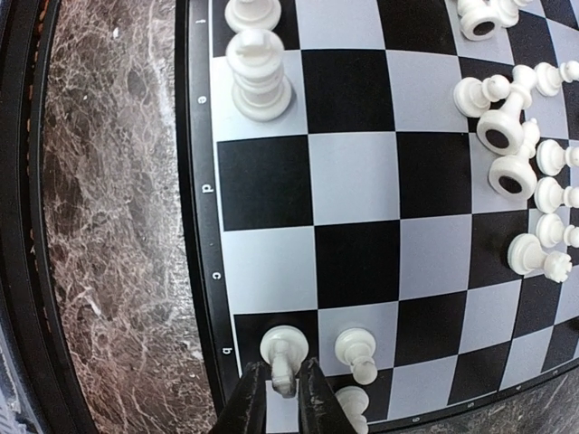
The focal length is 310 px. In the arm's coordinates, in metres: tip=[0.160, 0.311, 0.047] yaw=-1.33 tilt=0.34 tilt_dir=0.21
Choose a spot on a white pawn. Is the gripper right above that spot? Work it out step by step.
White pawn: at (355, 348)
Spot straight below the gripper: (282, 375)
Gap right in the image ~ 0.027 m
Gap up in the image ~ 0.002 m
Image right, in the arm's axes = (cos(yaw), sin(yaw)) = (cos(-1.33), sin(-1.33)) = (0.238, -0.971)
Image up, in the arm's axes = (-sin(yaw), cos(yaw)) = (0.971, 0.238)
Move = gap right * image right + gap up * image up = 0.027 * (0.238, -0.971) + 0.002 * (0.971, 0.238) = (0.008, -0.026) m
New position = tip + move = (0.160, 0.311) + (0.008, -0.026) = (0.168, 0.285) m
Length of the move = sqrt(0.008**2 + (-0.026)**2) = 0.027 m
Lined up (within 0.02 m)? 0.027 >= 0.02, so no
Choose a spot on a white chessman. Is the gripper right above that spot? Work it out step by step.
White chessman: at (262, 88)
Spot straight below the gripper: (282, 375)
Gap right in the image ~ -0.004 m
Gap up in the image ~ 0.087 m
Image right, in the arm's axes = (cos(yaw), sin(yaw)) = (cos(-1.33), sin(-1.33)) = (0.238, -0.971)
Image up, in the arm's axes = (-sin(yaw), cos(yaw)) = (0.971, 0.238)
Move = gap right * image right + gap up * image up = -0.004 * (0.238, -0.971) + 0.087 * (0.971, 0.238) = (0.084, 0.025) m
New position = tip + move = (0.160, 0.311) + (0.084, 0.025) = (0.244, 0.336) m
Length of the move = sqrt(0.084**2 + 0.025**2) = 0.088 m
Lined up (within 0.02 m)? 0.088 >= 0.02, so no
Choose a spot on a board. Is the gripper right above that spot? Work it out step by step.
Board: at (350, 212)
Spot straight below the gripper: (282, 375)
Gap right in the image ~ 0.024 m
Gap up in the image ~ 0.052 m
Image right, in the arm's axes = (cos(yaw), sin(yaw)) = (cos(-1.33), sin(-1.33)) = (0.238, -0.971)
Image up, in the arm's axes = (-sin(yaw), cos(yaw)) = (0.971, 0.238)
Move = gap right * image right + gap up * image up = 0.024 * (0.238, -0.971) + 0.052 * (0.971, 0.238) = (0.056, -0.011) m
New position = tip + move = (0.160, 0.311) + (0.056, -0.011) = (0.216, 0.300) m
Length of the move = sqrt(0.056**2 + (-0.011)**2) = 0.057 m
Lined up (within 0.02 m)? 0.057 >= 0.02, so no
